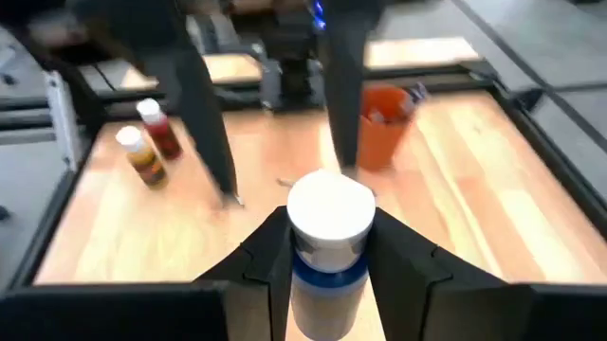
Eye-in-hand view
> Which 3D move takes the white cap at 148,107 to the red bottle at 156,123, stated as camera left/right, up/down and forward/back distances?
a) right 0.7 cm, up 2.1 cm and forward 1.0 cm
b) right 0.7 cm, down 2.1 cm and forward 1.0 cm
b) right 0.7 cm, down 2.1 cm and forward 1.0 cm
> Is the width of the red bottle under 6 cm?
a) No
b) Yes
b) Yes
